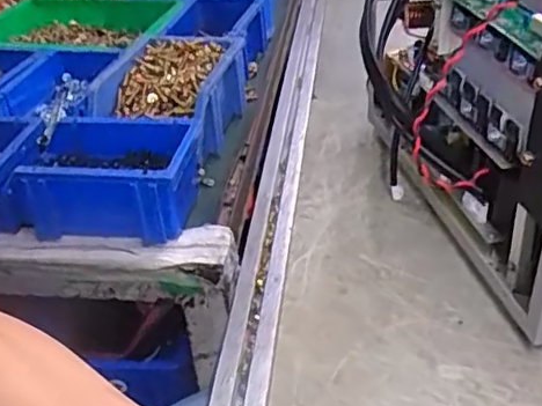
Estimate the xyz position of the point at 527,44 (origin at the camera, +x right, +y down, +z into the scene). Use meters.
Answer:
(0.165, -0.102, 0.439)

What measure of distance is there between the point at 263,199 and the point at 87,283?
0.193m

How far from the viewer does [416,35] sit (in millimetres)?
650

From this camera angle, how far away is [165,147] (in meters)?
0.609

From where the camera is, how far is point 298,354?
0.492 meters

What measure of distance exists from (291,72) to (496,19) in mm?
461

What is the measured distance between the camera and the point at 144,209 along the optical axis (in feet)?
1.786

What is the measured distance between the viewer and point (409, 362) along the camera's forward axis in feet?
1.571

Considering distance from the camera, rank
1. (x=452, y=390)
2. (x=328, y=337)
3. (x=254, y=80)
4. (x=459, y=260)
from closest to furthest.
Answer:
(x=452, y=390) → (x=328, y=337) → (x=459, y=260) → (x=254, y=80)

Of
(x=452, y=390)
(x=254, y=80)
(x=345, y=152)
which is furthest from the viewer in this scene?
(x=254, y=80)

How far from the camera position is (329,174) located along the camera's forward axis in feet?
2.265

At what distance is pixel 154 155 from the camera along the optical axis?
61.4 centimetres

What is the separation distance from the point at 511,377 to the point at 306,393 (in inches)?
5.54

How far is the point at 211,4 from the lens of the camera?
888 millimetres

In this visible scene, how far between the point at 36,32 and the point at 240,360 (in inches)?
24.93

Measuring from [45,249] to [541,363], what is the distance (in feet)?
1.320

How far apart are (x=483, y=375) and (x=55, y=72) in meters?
0.567

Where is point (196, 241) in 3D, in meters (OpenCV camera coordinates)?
(-0.063, 0.032, 0.566)

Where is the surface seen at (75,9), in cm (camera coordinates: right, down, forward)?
(-27.4, -27.1, 94.5)

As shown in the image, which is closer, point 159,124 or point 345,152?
point 159,124

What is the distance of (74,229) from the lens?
57.9 cm

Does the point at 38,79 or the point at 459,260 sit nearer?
the point at 459,260

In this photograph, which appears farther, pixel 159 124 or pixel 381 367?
pixel 159 124
